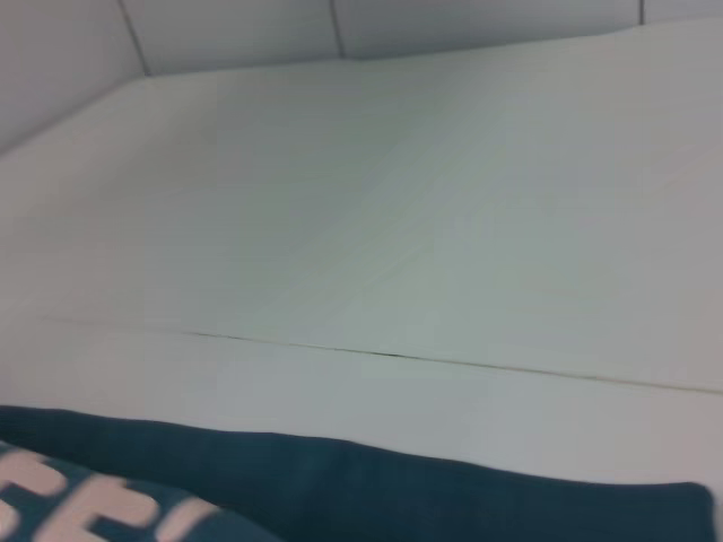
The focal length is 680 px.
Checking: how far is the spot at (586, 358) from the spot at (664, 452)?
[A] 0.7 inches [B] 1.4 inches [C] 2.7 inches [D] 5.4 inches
[C] 2.7 inches

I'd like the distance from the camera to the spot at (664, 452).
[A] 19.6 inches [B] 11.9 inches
[B] 11.9 inches

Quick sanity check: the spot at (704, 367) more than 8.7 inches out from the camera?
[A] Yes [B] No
[A] Yes

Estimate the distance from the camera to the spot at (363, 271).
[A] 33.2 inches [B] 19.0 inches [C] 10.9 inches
[B] 19.0 inches

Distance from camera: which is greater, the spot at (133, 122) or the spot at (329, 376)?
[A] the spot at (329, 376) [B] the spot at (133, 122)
[B] the spot at (133, 122)

